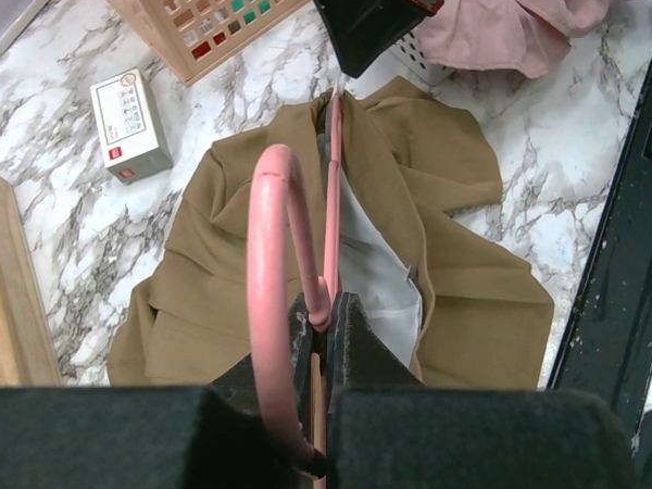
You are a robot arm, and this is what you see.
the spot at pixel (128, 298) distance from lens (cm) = 44.3
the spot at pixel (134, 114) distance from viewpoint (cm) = 48.2
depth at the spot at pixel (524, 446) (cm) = 3.1
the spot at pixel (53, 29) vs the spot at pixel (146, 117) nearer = spot at pixel (146, 117)
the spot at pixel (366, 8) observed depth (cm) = 25.4
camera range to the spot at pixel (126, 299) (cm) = 44.3
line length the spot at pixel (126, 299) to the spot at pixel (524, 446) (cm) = 45.8
